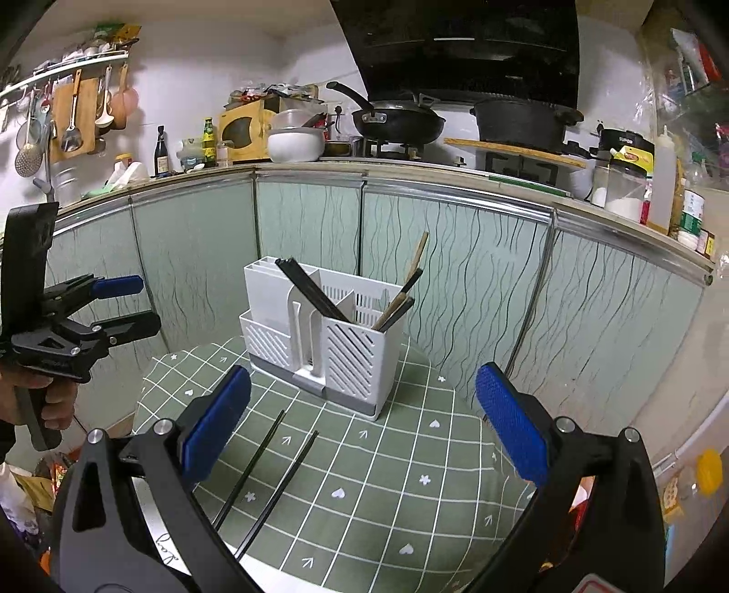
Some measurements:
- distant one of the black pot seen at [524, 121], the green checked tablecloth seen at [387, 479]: black pot
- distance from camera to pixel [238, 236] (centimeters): 90.5
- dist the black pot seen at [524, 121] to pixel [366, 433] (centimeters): 80.1
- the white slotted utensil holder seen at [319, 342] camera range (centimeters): 36.2
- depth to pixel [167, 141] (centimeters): 93.8
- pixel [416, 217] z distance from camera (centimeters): 61.3
